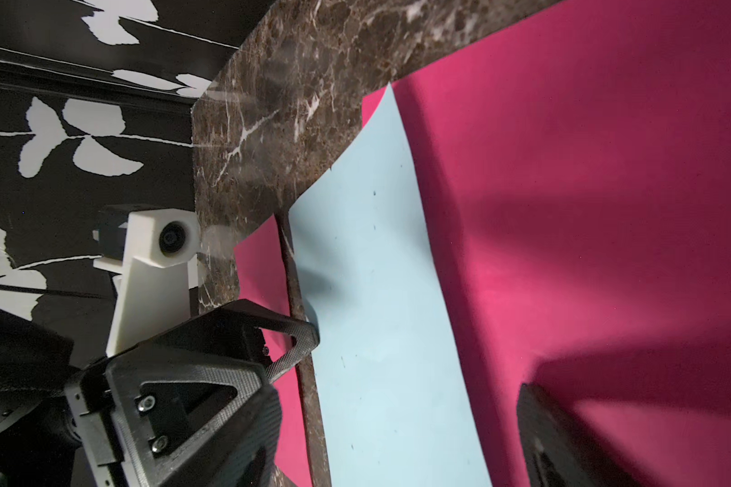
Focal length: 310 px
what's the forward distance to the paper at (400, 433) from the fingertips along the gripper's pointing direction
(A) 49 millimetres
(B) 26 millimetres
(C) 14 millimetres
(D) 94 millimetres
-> B
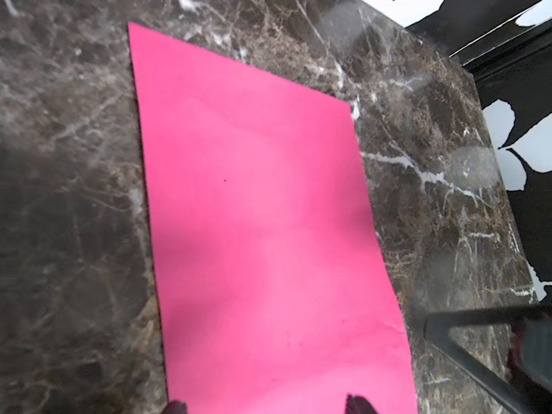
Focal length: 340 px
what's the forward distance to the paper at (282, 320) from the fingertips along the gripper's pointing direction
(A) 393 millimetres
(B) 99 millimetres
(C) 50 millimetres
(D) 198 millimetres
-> C
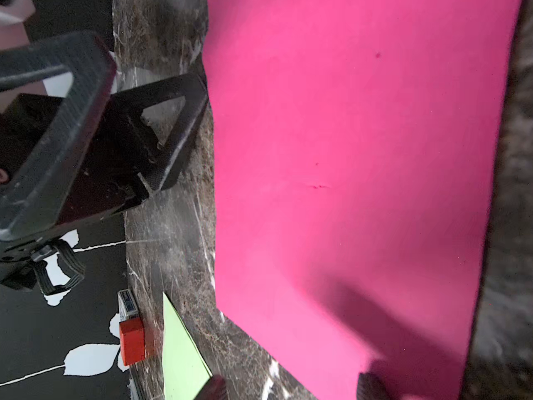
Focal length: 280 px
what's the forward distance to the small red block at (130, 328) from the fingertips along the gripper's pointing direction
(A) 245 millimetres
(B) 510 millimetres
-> A
